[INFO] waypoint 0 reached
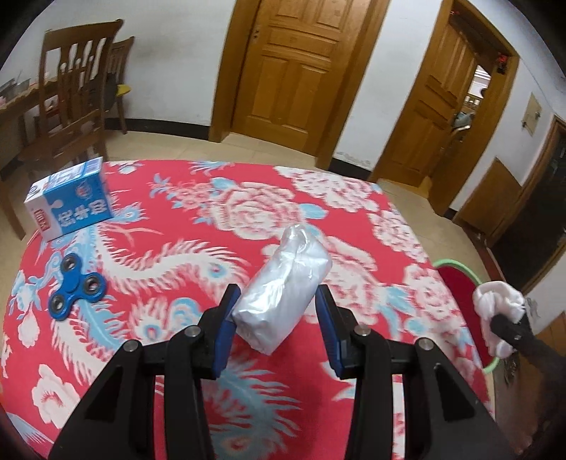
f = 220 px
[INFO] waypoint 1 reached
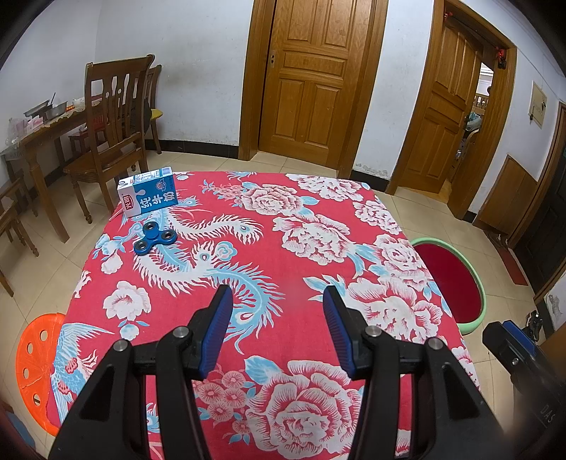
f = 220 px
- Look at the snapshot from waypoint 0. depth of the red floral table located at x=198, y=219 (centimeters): 23
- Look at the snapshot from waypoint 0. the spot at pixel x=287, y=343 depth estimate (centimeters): 16
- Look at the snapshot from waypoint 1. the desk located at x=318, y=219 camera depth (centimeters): 39
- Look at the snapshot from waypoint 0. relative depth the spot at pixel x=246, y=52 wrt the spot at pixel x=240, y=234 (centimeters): 103
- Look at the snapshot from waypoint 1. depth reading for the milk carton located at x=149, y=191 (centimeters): 33
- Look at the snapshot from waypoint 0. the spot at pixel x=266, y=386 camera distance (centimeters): 13
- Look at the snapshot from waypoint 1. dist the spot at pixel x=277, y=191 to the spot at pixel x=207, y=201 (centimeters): 14
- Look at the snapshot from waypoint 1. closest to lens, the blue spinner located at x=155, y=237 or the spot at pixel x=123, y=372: spot at pixel x=123, y=372
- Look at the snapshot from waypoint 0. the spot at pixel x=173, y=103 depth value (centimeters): 136
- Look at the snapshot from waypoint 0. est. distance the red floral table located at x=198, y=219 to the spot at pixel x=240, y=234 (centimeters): 5
